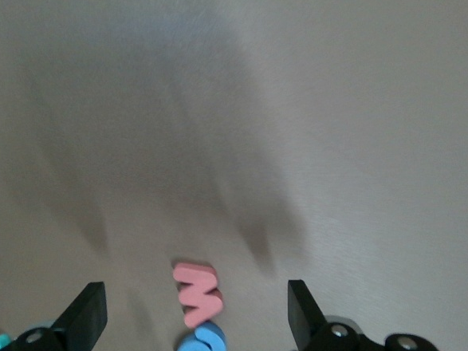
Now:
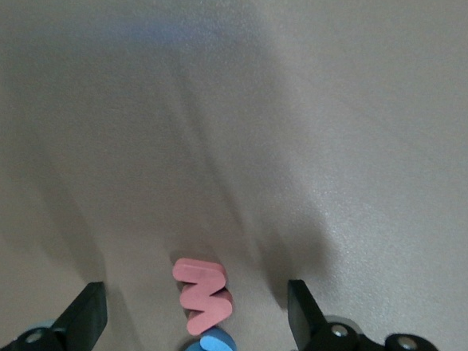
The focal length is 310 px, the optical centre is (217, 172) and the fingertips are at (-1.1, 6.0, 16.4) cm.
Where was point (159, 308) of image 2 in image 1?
[160, 302]
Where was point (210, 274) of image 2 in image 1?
[203, 276]
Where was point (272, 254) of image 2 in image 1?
[257, 253]
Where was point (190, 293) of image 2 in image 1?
[187, 292]
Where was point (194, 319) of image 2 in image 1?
[190, 314]
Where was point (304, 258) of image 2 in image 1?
[286, 255]
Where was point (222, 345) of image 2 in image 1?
[213, 336]
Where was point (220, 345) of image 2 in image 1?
[212, 336]
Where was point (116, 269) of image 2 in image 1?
[119, 261]
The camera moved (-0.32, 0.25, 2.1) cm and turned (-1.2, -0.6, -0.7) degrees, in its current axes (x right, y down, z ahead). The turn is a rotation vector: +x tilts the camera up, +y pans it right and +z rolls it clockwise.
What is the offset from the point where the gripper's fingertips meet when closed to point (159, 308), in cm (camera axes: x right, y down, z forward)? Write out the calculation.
In image 1: (160, 302)
Lens distortion: small, but the point shifts too little to triangulate reliably
Depth ≈ 15.4 cm
Right of the camera = (x - centre x) · depth / focal length = (159 - 217) · 15.4 / 310 = -2.9 cm
Down from the camera = (y - centre y) · depth / focal length = (308 - 172) · 15.4 / 310 = 6.8 cm
Offset = (right, down, depth) - fingertips = (-2.9, 6.8, 15.4) - (-1.1, 6.0, 16.4) = (-1.8, 0.8, -1.0) cm
Would closing now pinch that exact spot? yes
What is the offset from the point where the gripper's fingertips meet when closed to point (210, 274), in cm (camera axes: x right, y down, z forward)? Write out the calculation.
In image 1: (203, 276)
Lens distortion: small
Without the rotation = (203, 276) rotated by (1.2, 0.6, 0.7) degrees = (205, 269)
Parallax in x = 205 - 210 = -5 px, too small to triangulate
Depth ≈ 14.3 cm
Right of the camera = (x - centre x) · depth / focal length = (210 - 217) · 14.3 / 310 = -0.3 cm
Down from the camera = (y - centre y) · depth / focal length = (274 - 172) · 14.3 / 310 = 4.7 cm
Offset = (right, down, depth) - fingertips = (-0.3, 4.7, 14.3) - (-1.1, 6.0, 16.4) = (0.8, -1.3, -2.1) cm
Would closing now pinch that exact spot? maybe
